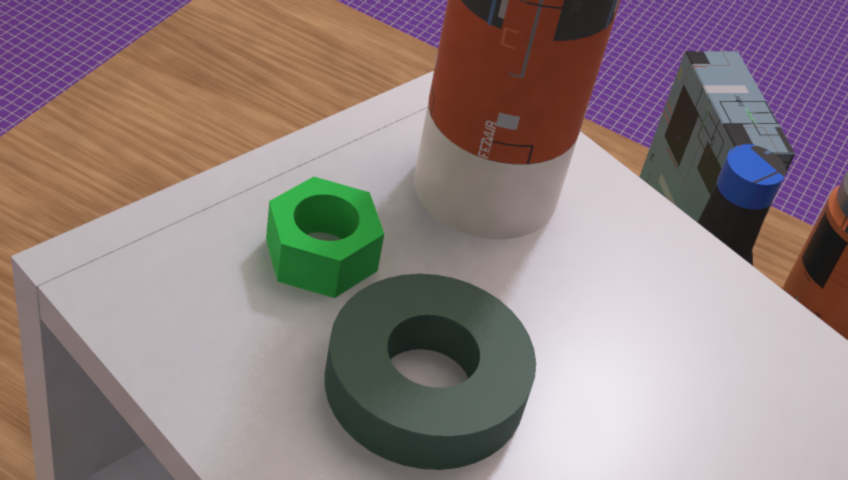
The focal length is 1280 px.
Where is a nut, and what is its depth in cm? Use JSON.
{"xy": [328, 217], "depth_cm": 48.8}
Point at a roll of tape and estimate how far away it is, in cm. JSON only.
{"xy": [411, 408], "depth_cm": 41.7}
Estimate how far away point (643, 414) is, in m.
0.46
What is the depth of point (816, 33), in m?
2.71
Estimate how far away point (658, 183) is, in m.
0.82
